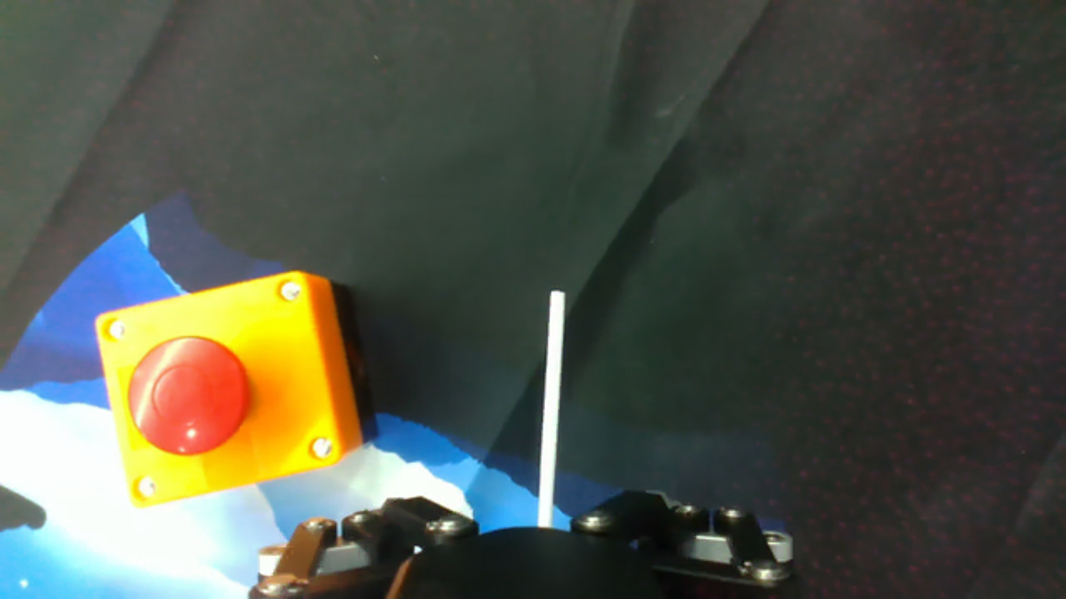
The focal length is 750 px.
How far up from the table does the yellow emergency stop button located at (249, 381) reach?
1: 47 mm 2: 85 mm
2
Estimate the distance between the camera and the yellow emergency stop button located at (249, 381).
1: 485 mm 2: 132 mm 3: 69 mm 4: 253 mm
4
